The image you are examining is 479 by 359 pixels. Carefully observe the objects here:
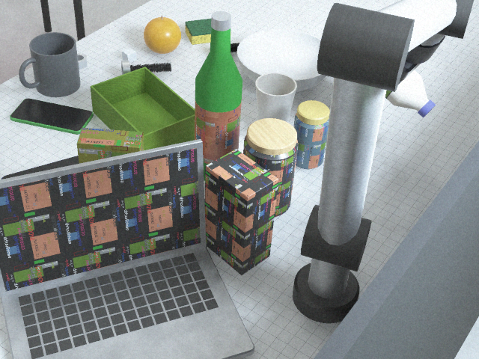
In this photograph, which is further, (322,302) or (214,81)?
(214,81)

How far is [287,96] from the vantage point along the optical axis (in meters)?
1.311

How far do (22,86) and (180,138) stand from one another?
0.368m

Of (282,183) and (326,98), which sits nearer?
(282,183)

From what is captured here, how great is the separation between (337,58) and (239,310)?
1.568 feet

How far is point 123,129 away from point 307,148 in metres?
0.333

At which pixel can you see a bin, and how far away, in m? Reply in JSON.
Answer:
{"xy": [144, 108], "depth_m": 1.410}

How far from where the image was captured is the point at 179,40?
1549mm

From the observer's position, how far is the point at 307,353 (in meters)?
1.008

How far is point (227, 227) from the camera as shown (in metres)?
1.077

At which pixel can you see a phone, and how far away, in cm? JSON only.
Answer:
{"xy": [52, 116], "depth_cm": 137.0}

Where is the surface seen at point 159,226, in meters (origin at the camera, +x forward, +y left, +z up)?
(1.080, 0.118, -0.070)

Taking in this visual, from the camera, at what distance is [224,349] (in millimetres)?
992

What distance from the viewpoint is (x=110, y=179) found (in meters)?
1.004

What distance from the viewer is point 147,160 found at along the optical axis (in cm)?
101.1

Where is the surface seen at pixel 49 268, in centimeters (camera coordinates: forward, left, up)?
(104.5, 27.1, -12.8)

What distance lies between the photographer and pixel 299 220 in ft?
3.953

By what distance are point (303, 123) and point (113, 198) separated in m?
0.379

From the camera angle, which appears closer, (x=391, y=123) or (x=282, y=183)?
(x=282, y=183)
